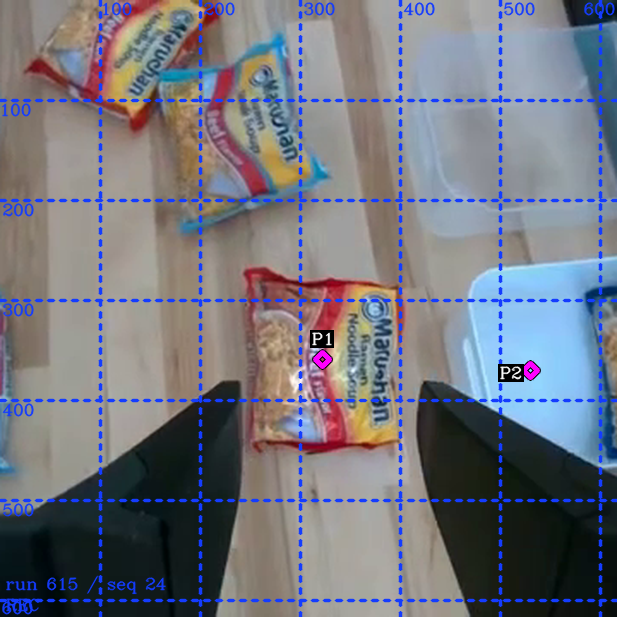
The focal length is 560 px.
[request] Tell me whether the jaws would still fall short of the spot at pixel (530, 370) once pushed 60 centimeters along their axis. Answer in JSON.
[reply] {"result": false}
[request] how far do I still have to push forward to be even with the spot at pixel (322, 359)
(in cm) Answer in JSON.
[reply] {"result_cm": 26.8}
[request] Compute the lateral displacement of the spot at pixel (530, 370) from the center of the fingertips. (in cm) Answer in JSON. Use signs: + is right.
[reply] {"right_cm": 18.6}
